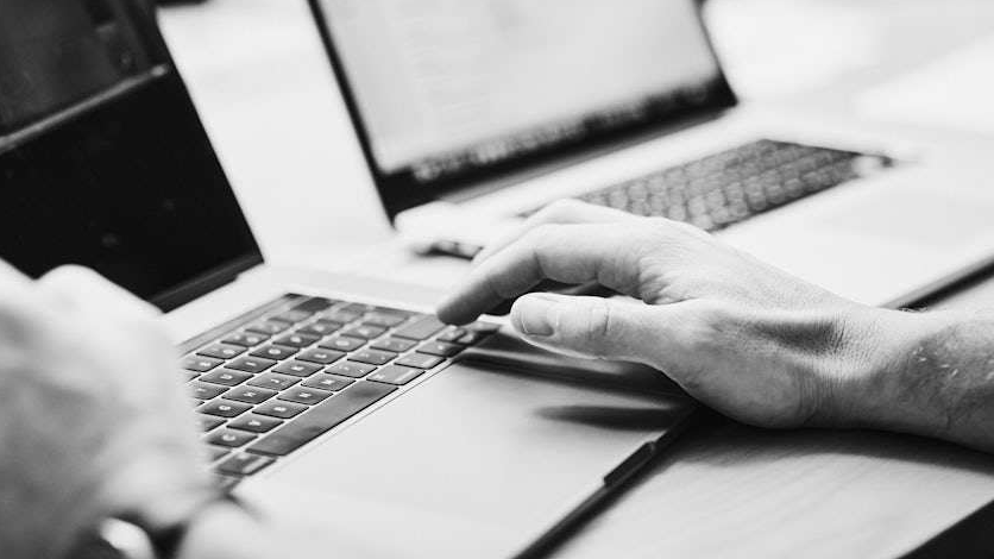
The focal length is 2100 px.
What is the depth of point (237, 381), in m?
0.84
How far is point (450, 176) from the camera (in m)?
1.09
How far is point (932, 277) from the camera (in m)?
0.96
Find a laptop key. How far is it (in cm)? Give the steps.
Location: (321, 420)
Opposite edges: (247, 451), (388, 384)
Size in pixels = √((388 - 247)² + (451 - 384)²) = 156 px
Physical size ≈ 5.9 cm
Distance = focal length · physical size / size in pixels = 2100 · 5.9 / 156 = 79.4 cm
